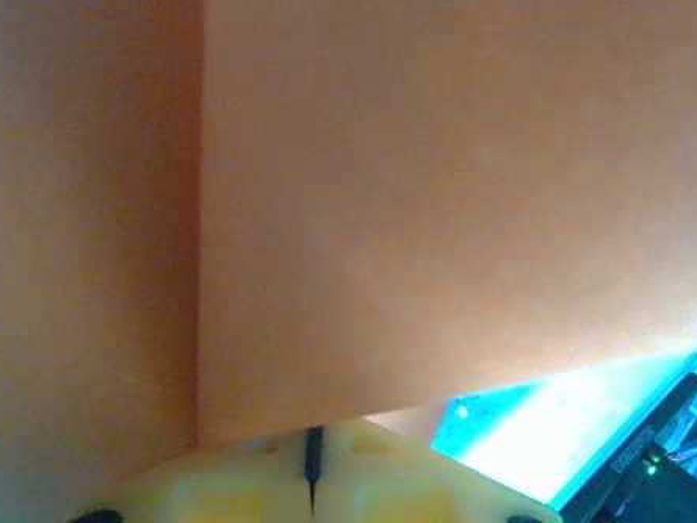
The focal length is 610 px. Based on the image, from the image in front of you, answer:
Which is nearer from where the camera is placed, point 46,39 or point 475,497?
point 46,39

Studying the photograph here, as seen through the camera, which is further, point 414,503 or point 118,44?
point 414,503

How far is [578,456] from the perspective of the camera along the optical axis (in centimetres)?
32.2

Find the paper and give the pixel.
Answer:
(429, 127)

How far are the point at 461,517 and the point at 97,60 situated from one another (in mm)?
56

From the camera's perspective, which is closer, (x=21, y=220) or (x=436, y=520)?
(x=21, y=220)

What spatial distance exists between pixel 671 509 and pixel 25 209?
41.6 cm

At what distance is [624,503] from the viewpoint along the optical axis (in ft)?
1.260

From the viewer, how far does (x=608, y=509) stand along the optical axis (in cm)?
38.7

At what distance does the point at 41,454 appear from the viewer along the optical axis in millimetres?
61

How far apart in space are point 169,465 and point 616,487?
0.378 m

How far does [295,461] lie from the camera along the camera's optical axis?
7.5cm

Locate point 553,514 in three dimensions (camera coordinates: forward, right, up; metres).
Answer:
(0.067, 0.021, -0.026)

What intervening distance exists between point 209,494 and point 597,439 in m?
0.306

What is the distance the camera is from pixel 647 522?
0.377m

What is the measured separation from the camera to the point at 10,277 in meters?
0.048

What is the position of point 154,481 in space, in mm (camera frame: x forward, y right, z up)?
(69, -22, -25)

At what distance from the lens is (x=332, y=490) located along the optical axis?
0.225 ft
